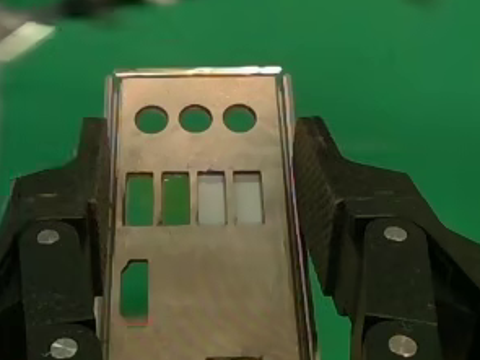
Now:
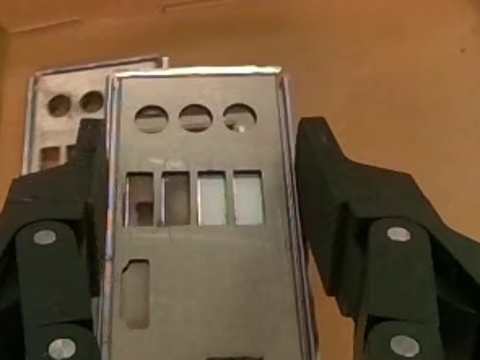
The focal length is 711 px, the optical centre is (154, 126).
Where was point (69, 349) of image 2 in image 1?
on the gripper
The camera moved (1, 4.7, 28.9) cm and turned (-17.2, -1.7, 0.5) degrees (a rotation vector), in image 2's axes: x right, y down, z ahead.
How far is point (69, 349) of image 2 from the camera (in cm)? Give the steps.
Same point in image 1: it moves with the camera, so can't triangulate
Estimated depth ≈ 9.7 cm
